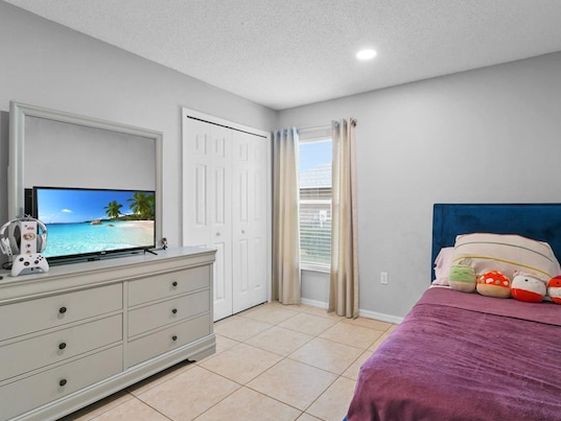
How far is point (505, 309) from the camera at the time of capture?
6.04 feet

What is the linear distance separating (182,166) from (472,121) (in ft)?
9.13

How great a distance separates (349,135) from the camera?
3.62m

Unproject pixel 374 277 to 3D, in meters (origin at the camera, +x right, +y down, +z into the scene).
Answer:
(1.04, 0.74, 3.53)

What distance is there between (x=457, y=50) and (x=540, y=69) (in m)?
0.76

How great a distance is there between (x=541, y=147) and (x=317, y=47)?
6.78ft

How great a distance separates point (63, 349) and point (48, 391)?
0.72 feet

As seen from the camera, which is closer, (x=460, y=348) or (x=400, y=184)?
(x=460, y=348)

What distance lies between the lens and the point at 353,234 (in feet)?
11.8

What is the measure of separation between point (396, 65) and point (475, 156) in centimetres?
112

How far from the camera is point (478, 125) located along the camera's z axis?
294cm

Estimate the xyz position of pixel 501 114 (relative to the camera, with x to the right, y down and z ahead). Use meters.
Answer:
(1.98, -0.86, 2.83)

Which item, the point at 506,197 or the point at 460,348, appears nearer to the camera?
the point at 460,348

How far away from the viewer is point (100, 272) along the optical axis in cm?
206

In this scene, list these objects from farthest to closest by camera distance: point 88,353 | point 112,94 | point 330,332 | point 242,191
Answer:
point 242,191, point 330,332, point 112,94, point 88,353

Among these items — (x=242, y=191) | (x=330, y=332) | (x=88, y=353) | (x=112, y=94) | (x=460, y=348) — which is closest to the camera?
(x=460, y=348)

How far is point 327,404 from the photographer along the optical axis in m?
2.02

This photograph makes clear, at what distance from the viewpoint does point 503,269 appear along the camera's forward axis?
225cm

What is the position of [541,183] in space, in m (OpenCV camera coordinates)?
(2.21, -0.23, 2.66)

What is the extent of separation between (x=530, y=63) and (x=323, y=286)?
3.01 m

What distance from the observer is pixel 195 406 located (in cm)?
201

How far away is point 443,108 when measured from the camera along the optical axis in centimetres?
311

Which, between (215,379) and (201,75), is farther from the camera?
(201,75)
